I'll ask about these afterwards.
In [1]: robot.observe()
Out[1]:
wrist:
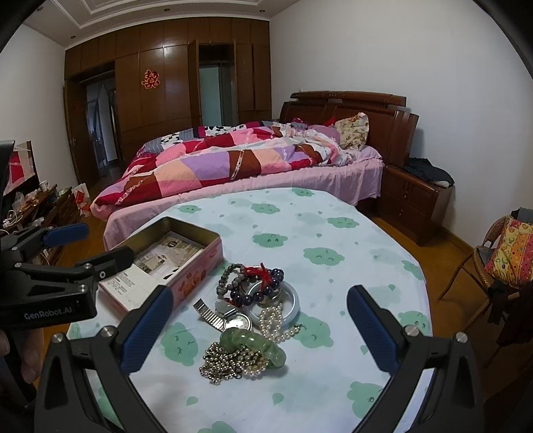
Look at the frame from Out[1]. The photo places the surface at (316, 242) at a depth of 37.8 cm.
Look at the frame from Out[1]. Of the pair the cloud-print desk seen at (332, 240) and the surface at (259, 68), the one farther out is the surface at (259, 68).
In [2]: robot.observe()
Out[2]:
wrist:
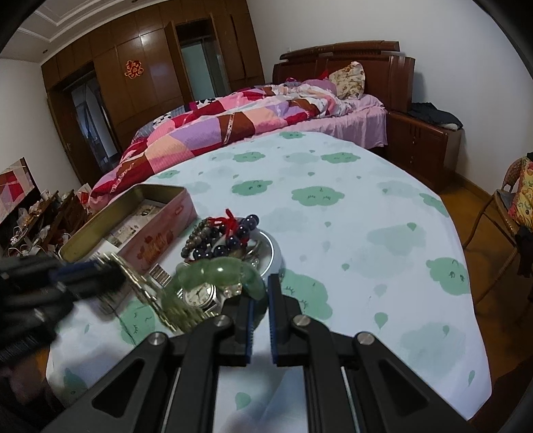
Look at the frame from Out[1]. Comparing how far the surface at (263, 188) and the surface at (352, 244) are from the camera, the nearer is the surface at (352, 244).
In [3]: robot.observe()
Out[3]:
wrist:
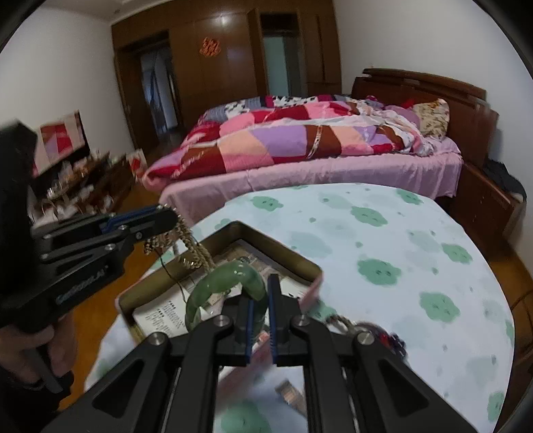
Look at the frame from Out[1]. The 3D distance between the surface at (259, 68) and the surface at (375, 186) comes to 289.9 cm.
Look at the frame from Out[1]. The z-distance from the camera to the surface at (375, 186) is 145.7 cm.
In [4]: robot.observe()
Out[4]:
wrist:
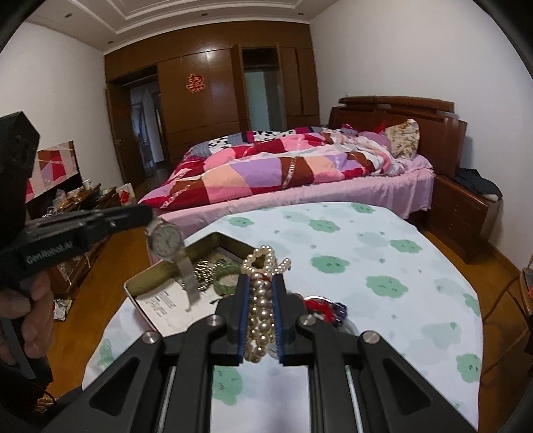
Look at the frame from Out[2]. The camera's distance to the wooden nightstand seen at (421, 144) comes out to 105.1 cm.
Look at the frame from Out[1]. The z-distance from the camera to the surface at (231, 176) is 105.8 cm.
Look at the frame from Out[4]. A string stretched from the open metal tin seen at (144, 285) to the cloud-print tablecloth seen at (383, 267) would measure 39.1 cm.
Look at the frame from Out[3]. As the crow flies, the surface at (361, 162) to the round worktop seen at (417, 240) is 72.5 cm.
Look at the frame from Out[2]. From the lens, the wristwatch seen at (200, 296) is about 10.1 cm away.
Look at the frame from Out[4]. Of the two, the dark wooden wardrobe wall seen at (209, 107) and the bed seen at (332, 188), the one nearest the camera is the bed.
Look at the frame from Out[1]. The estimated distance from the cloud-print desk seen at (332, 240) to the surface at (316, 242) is 3.4 cm.
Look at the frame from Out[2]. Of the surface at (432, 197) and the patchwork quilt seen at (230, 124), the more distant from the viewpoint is the patchwork quilt seen at (230, 124).
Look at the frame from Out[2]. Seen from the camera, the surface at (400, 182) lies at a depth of 25.6 cm.
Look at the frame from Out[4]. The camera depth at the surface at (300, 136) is 141.4 cm.
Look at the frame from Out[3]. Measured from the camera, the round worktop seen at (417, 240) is 27.1 cm away.
